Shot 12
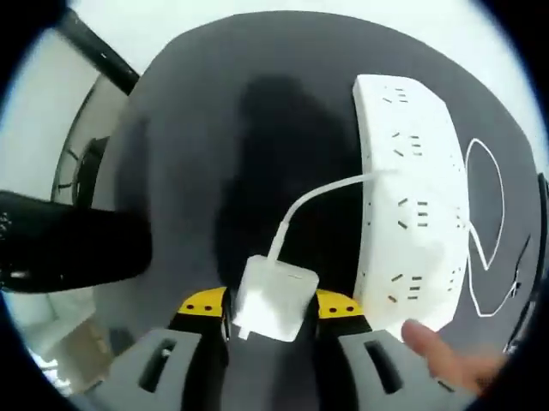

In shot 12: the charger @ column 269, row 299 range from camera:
9.2 centimetres
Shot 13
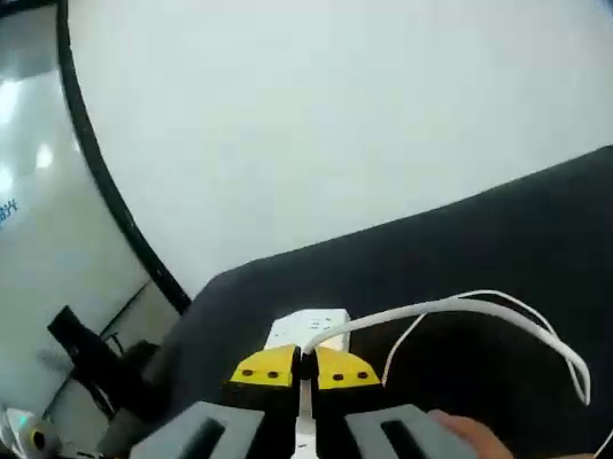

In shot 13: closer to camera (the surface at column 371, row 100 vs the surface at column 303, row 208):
The surface at column 371, row 100
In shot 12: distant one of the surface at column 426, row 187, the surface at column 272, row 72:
The surface at column 272, row 72
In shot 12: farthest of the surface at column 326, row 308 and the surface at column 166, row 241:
The surface at column 166, row 241
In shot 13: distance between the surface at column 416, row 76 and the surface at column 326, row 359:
41.4 centimetres
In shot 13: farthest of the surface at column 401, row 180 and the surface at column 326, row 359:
The surface at column 401, row 180
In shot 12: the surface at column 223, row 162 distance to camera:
13.8 centimetres
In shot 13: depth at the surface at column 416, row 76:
31.1 centimetres
